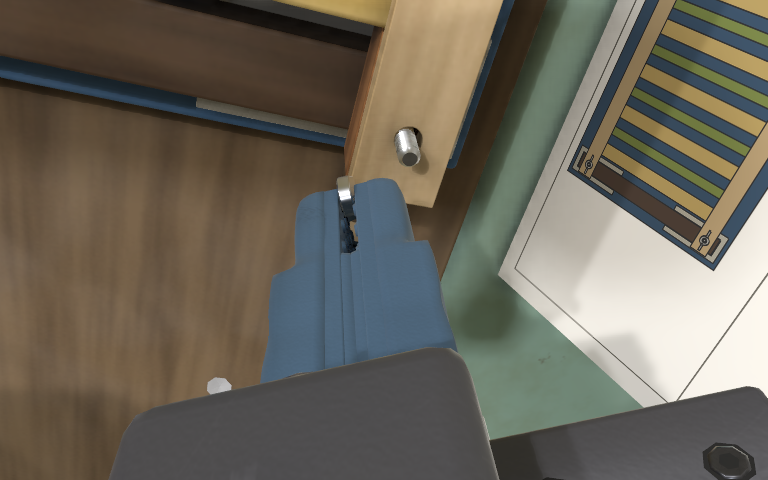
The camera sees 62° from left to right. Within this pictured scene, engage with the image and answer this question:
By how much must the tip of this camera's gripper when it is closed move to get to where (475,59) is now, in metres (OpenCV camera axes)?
(0.030, -0.045, 0.008)

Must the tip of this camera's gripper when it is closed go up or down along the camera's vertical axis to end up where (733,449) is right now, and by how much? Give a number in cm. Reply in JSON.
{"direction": "down", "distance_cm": 2.3}

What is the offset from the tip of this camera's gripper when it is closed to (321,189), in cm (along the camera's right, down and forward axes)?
(-2.0, -1.9, 10.3)

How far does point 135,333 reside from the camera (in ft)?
0.972

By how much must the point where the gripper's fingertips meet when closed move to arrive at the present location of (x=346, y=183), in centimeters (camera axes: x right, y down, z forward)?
(-0.2, -1.1, -1.4)

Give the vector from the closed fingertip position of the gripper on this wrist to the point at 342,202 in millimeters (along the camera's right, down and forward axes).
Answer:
(-3, -7, -14)

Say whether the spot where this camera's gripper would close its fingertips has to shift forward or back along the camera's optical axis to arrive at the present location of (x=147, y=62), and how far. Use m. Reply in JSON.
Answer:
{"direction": "forward", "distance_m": 0.030}

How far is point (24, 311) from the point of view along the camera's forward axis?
28.5 cm

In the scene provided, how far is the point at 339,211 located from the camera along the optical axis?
0.466 feet

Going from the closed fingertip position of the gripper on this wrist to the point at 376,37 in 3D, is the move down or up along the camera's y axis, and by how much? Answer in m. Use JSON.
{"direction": "up", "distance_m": 0.054}

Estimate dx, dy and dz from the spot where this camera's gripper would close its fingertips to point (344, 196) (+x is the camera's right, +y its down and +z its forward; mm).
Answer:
(-3, -8, -15)

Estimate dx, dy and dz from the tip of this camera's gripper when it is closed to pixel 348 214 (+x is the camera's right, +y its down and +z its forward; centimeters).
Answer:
(-0.2, -0.4, -1.1)

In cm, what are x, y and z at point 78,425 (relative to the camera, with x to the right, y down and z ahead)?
(-15.6, 9.5, 32.7)

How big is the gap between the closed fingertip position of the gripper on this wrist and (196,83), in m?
0.076

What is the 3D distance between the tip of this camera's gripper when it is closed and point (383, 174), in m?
0.030

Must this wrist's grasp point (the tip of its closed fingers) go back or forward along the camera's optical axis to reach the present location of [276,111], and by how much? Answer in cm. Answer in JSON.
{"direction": "forward", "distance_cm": 4.2}

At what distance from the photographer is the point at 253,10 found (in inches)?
7.76
